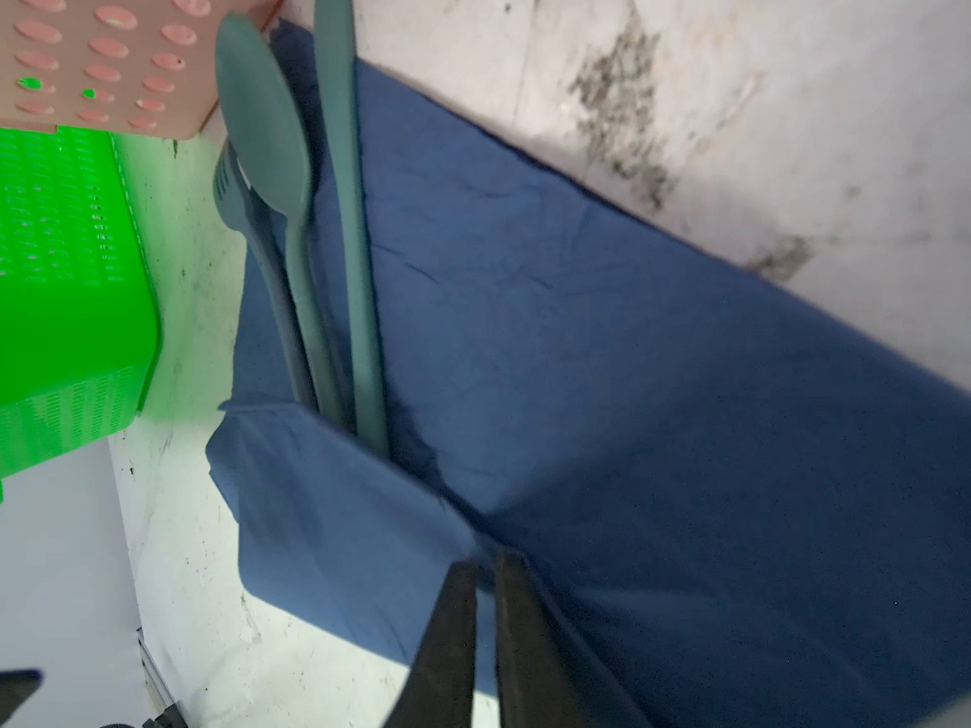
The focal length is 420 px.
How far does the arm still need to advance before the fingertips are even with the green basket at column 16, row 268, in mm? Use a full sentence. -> The axial distance from the jaws to the green basket at column 16, row 268 is 162 mm.
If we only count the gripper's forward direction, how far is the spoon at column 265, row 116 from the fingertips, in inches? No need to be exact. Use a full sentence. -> In the gripper's forward direction, the gap from the tips to the spoon at column 265, row 116 measures 3 in.
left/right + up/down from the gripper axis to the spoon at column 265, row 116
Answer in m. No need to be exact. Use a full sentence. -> To center the spoon at column 265, row 116 on the tool axis, the gripper moves 0.06 m left and 0.09 m up.
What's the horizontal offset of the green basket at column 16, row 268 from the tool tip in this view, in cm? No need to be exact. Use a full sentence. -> The left/right displacement of the green basket at column 16, row 268 relative to the tool tip is 25 cm left.
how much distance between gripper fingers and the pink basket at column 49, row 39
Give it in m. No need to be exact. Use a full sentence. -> The Euclidean distance from the gripper fingertips to the pink basket at column 49, row 39 is 0.19 m.
